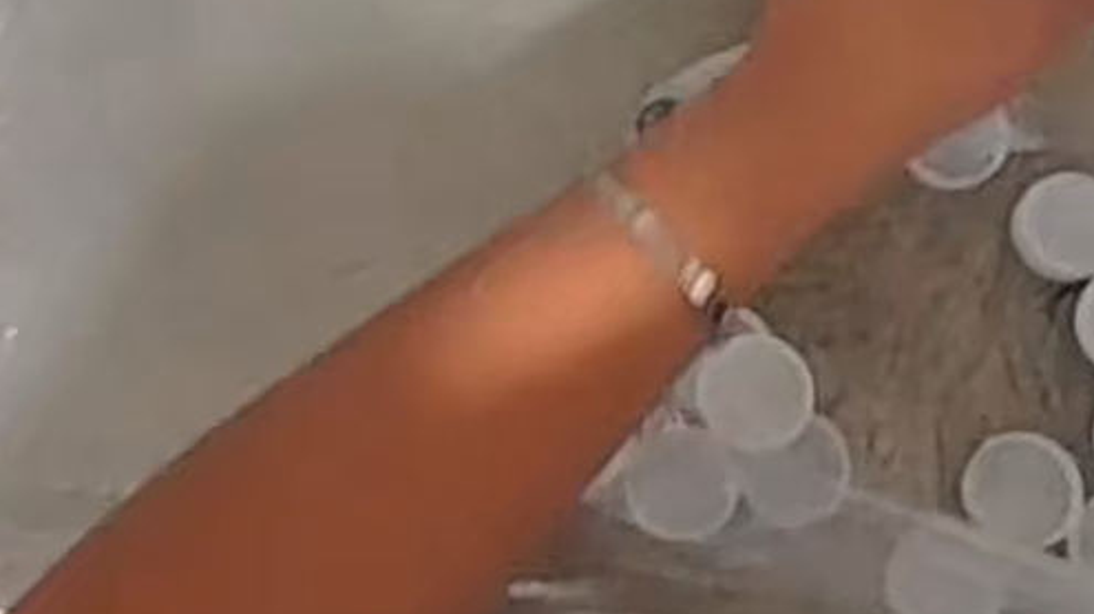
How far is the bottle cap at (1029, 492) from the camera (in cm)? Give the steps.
Edge pixels: (958, 492), (1085, 492)
True size ≈ 3.6 cm
Size in pixels = 1085 - 958 = 127 px
Focal length ≈ 1770 px
Distance from the camera = focal length × true size / size in pixels = 1770 × 3.6 / 127 = 50.2 cm
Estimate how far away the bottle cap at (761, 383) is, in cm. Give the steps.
Edge pixels: (755, 326), (755, 455)
True size ≈ 3.6 cm
Size in pixels = 455 - 326 = 129 px
Distance from the camera = focal length × true size / size in pixels = 1770 × 3.6 / 129 = 49.4 cm
